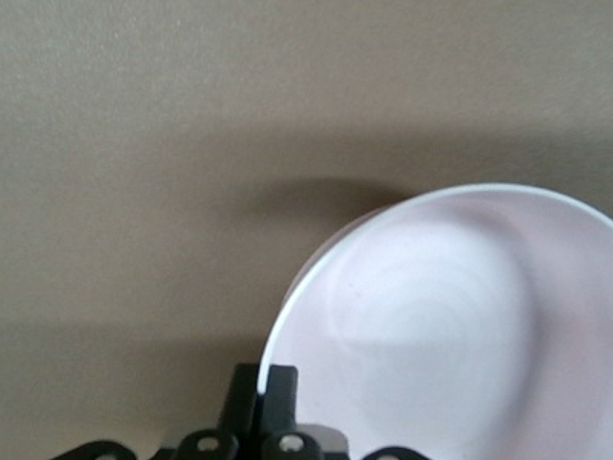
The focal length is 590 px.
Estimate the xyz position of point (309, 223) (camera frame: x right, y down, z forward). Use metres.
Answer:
(0.001, -0.002, 0.193)

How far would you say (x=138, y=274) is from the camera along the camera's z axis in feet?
0.636

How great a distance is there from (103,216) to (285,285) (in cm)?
6.3

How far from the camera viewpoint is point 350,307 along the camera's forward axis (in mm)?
190

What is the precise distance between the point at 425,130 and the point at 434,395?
0.088m

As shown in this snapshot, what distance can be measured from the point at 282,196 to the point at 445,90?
6.2cm

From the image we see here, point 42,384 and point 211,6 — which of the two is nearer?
point 211,6

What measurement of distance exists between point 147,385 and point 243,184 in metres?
0.076

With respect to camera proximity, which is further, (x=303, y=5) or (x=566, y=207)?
(x=303, y=5)

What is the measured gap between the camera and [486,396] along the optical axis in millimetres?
202

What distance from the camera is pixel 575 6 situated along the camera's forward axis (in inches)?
7.16

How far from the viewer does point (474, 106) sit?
0.187 metres

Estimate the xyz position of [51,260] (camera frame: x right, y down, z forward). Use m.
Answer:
(-0.083, 0.010, 0.192)

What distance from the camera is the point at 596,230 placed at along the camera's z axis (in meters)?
0.155

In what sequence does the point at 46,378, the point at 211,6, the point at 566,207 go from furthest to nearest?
the point at 46,378 → the point at 211,6 → the point at 566,207

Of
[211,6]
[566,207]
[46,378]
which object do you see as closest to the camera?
[566,207]

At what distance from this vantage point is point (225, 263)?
0.638 feet

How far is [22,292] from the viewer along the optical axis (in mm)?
194

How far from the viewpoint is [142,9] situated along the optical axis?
0.581ft

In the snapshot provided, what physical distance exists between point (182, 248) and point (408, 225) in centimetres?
7.3

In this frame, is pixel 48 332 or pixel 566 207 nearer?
pixel 566 207

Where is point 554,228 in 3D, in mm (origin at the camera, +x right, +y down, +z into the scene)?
(70, -1, 168)
